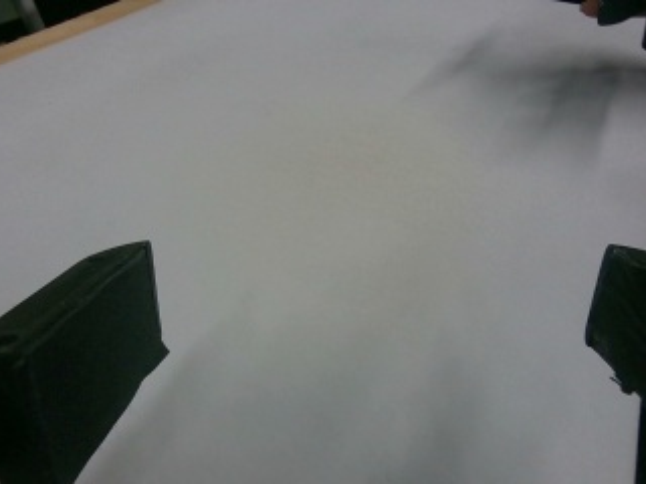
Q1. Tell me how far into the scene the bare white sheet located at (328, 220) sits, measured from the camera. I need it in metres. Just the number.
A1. 0.244

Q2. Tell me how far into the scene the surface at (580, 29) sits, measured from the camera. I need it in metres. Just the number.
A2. 0.429

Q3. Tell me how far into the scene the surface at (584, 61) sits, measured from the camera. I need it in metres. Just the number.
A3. 0.374

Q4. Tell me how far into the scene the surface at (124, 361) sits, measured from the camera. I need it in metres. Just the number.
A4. 0.078

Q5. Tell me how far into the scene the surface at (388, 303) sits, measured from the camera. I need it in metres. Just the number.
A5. 0.204

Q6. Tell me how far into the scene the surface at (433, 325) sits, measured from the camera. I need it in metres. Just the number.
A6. 0.195

